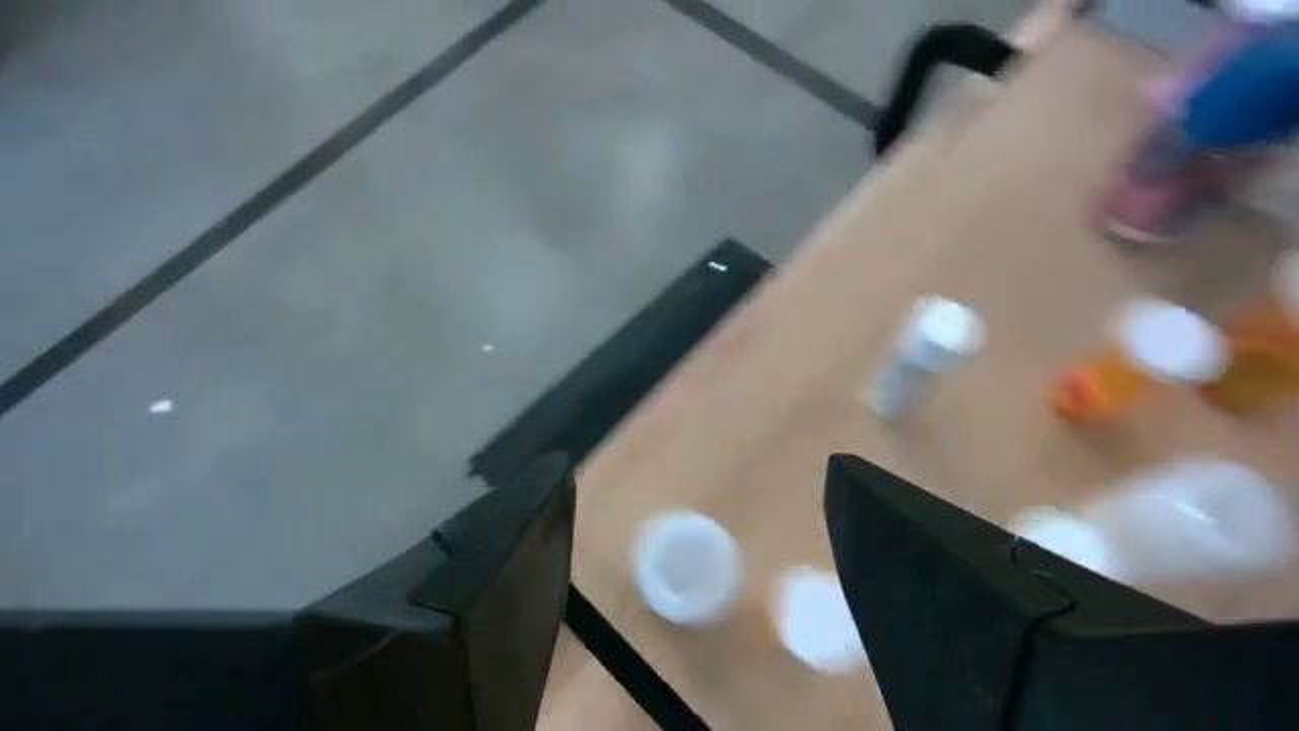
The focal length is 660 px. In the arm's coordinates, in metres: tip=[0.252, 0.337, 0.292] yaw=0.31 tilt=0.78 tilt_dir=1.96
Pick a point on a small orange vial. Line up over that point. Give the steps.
Small orange vial: at (1166, 352)
Spot straight below the gripper: (713, 591)
Gap right in the image ≈ 0.153 m
Gap up in the image ≈ 0.068 m
Image right, in the arm's axes = (cos(yaw), sin(yaw)) = (cos(0.31), sin(0.31)) = (0.952, 0.305)
Image up, in the arm's axes = (-sin(yaw), cos(yaw)) = (-0.305, 0.952)
Move = gap right × image right + gap up × image up = 0.153 × (0.952, 0.305) + 0.068 × (-0.305, 0.952) = (0.125, 0.111) m
Goal = tip + move = (0.252, 0.337) + (0.125, 0.111) = (0.377, 0.448) m
Distance to move = √(0.125² + 0.111²) = 0.167 m
Lined up before the move (within 0.02 m)? 0.167 ≥ 0.02, so no
